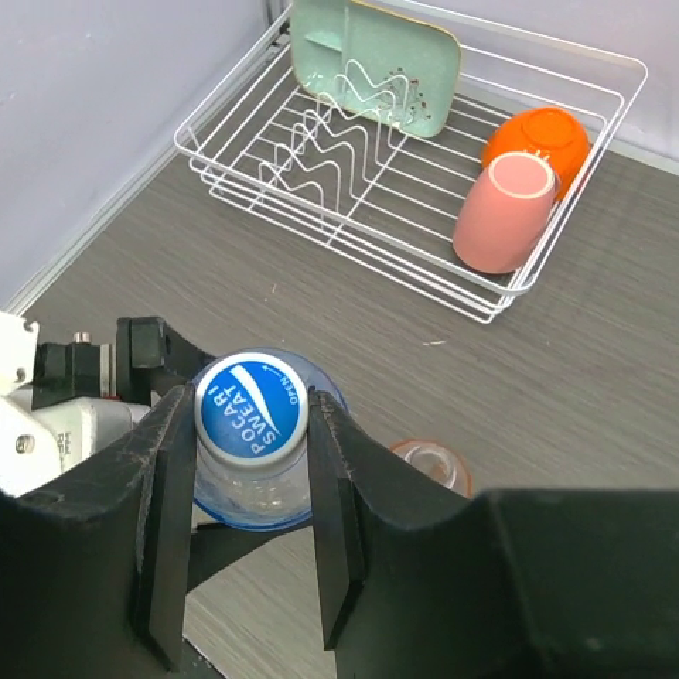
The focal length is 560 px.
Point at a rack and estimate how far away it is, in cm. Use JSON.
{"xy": [371, 191], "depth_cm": 65.9}
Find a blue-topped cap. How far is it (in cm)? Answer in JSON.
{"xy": [252, 395], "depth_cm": 13.6}
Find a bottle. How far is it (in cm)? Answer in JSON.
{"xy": [252, 484], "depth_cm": 14.3}
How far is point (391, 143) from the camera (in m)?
0.68
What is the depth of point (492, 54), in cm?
65.3
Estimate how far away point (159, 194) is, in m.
0.73
